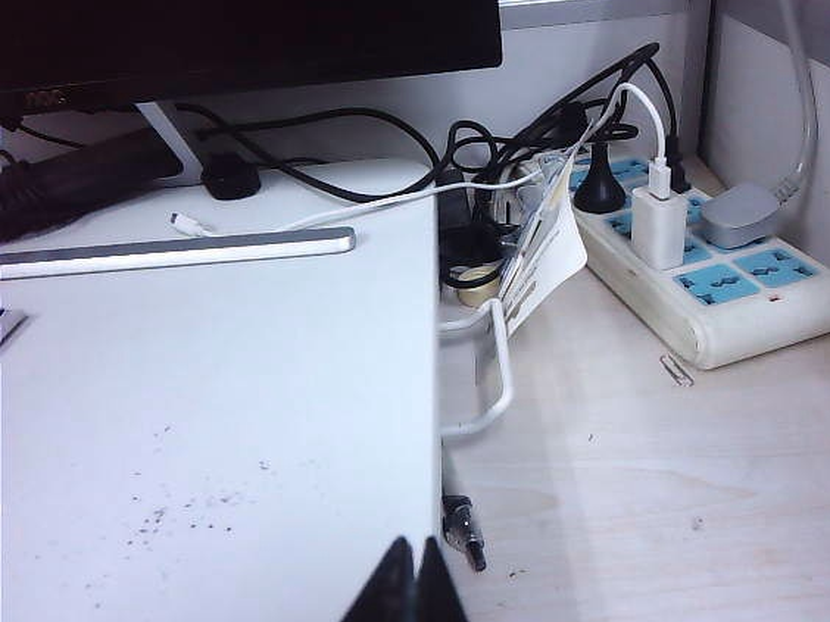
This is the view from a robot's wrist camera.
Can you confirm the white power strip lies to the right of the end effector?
Yes.
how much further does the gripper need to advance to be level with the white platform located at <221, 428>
Close to 5.4 inches.
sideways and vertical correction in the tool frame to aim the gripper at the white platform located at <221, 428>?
Shift 3.8 inches to the left and 4.2 inches down.
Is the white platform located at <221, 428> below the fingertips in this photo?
No.
